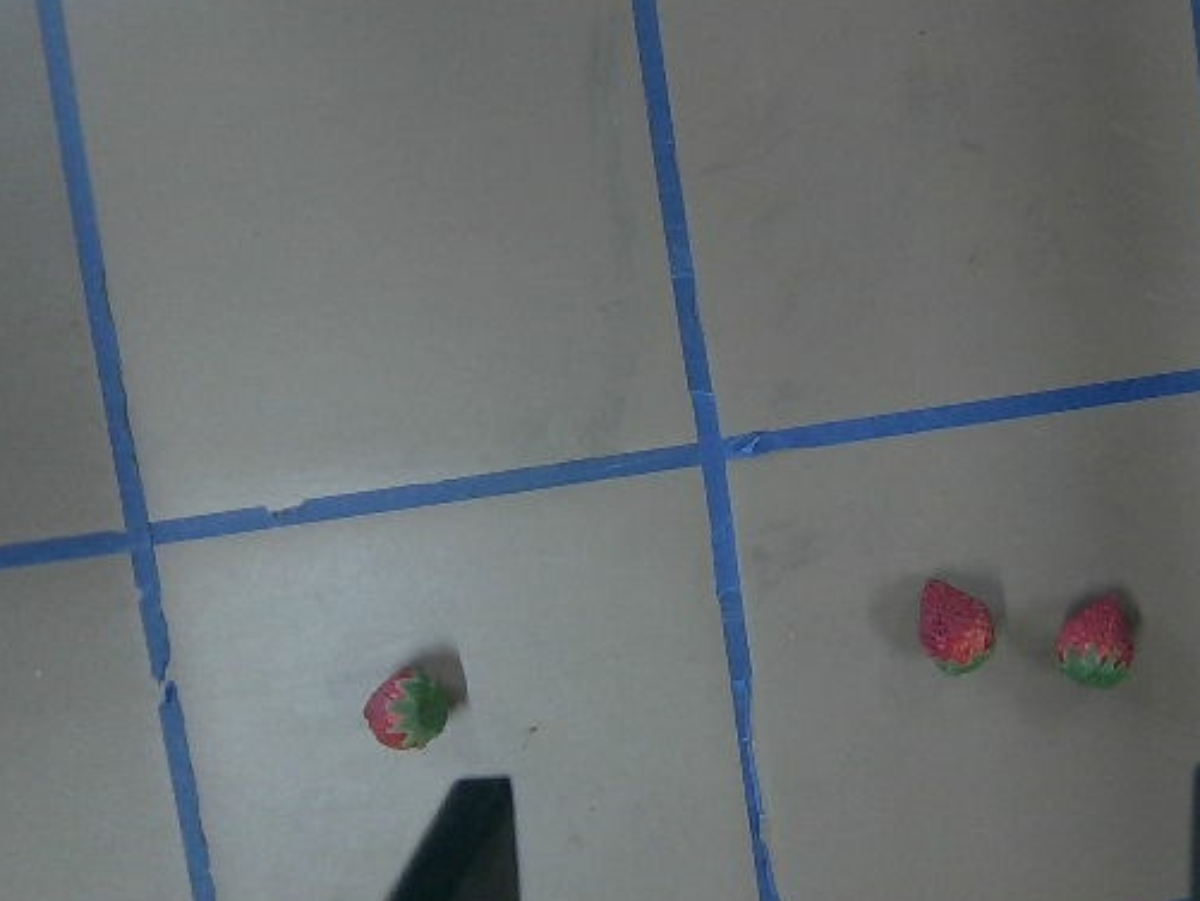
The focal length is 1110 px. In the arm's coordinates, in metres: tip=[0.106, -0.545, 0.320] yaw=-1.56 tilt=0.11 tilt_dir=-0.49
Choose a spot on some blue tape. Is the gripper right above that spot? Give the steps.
Blue tape: pixel (681, 231)
Where the gripper would land: (760, 525)
Gap right in the picture ≈ -0.031 m
Gap up in the picture ≈ 0.127 m
Picture right, in the arm's axes = (cos(yaw), sin(yaw)) = (cos(-1.56), sin(-1.56)) = (0.011, -1.000)
Picture up, in the arm's axes = (-sin(yaw), cos(yaw)) = (1.000, 0.011)
Move = gap right · picture right + gap up · picture up = -0.031 · (0.011, -1.000) + 0.127 · (1.000, 0.011) = (0.127, 0.032) m
Target = tip + move = (0.106, -0.545) + (0.127, 0.032) = (0.233, -0.513) m
Length of the move = √(0.127² + 0.032²) = 0.131 m
Lined up (within 0.02 m)? 0.131 ≥ 0.02, so no
